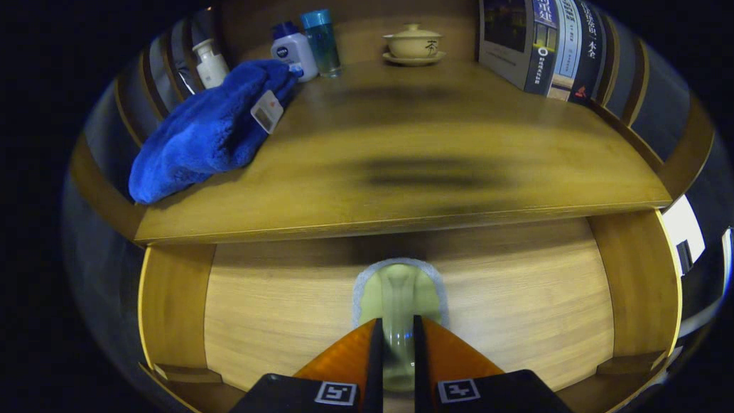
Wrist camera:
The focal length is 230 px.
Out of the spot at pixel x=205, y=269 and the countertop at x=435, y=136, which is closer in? countertop at x=435, y=136
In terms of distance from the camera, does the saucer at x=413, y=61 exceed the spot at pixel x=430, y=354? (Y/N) Y
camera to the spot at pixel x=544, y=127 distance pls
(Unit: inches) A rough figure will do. 6
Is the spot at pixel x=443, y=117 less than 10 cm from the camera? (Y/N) N
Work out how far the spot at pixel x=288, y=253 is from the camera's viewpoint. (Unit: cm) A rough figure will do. 25
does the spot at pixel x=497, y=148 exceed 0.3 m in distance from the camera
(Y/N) N
